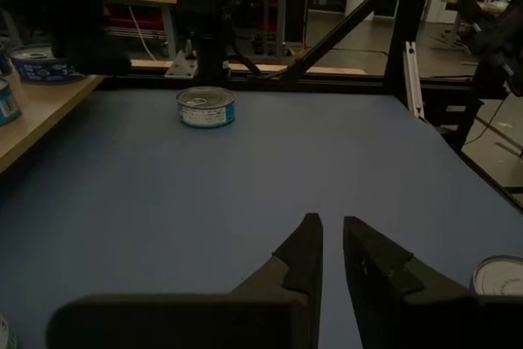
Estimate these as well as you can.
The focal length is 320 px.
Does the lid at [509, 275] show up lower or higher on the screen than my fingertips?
Lower
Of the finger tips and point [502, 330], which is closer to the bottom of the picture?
Point [502, 330]
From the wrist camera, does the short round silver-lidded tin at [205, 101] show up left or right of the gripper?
Left
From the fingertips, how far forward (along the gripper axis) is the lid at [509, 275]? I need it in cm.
10.3 centimetres
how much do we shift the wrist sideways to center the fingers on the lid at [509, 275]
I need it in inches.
Right 5.7 inches
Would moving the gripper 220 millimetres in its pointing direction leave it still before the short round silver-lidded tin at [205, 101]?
Yes
